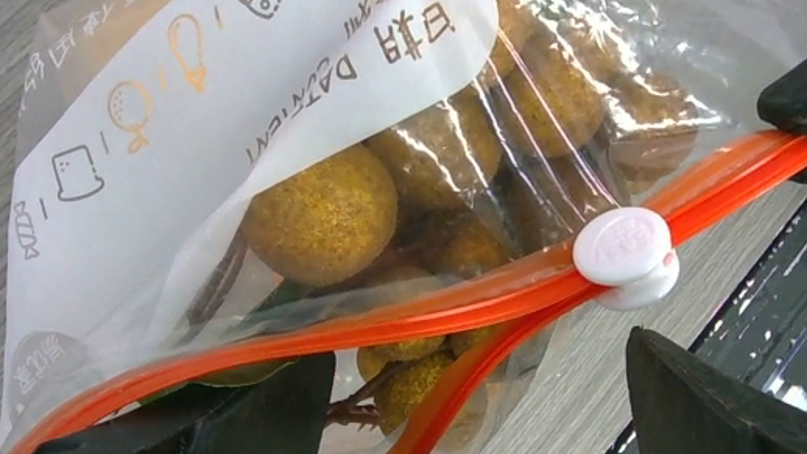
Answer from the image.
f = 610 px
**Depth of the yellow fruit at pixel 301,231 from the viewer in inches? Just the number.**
4.1

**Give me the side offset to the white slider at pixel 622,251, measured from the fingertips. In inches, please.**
right 0.9

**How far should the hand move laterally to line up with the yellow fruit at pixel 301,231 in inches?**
left 1.2

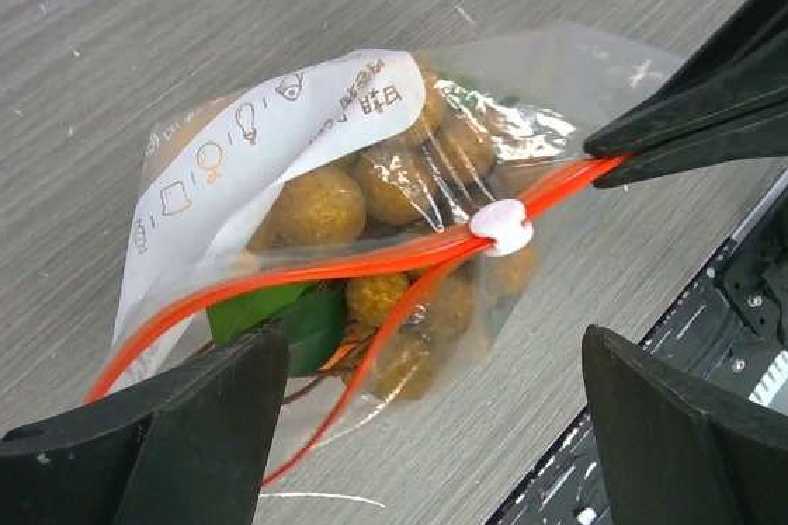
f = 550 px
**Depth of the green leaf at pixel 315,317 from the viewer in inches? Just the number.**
6.1

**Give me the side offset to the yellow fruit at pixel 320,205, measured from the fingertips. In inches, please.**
left 1.3

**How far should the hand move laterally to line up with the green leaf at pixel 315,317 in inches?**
left 1.3

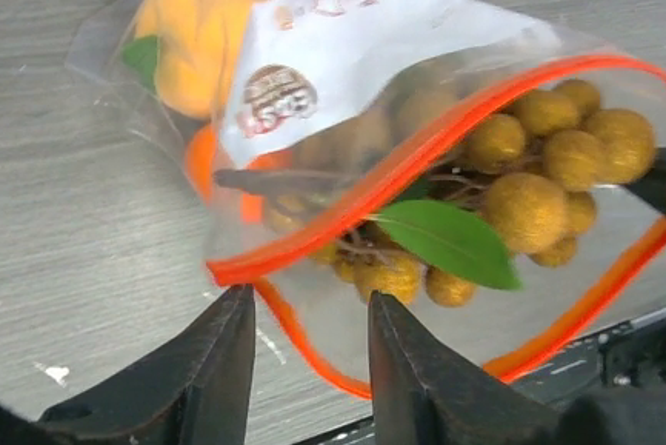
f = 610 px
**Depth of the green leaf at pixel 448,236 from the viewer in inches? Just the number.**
7.4

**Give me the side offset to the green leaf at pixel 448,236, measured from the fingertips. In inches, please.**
right 1.7

